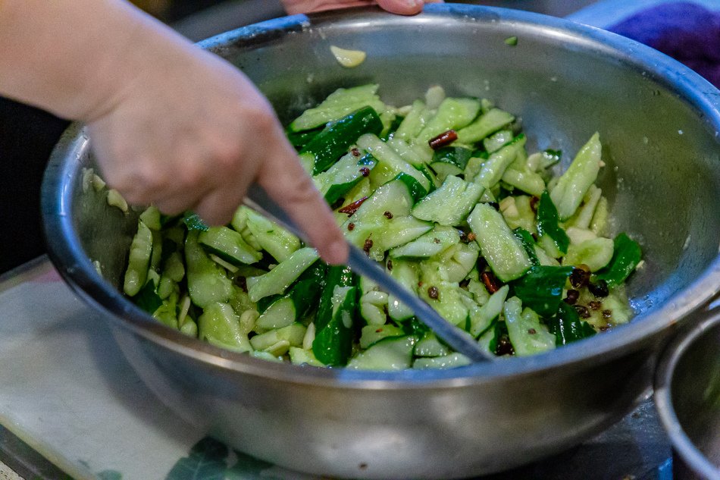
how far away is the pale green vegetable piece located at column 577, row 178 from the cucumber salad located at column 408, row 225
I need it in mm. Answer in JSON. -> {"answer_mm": 119}
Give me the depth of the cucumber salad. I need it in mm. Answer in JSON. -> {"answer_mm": 586}
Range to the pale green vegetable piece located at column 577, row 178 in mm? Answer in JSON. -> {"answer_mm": 633}
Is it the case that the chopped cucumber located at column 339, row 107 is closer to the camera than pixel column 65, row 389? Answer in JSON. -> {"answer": false}
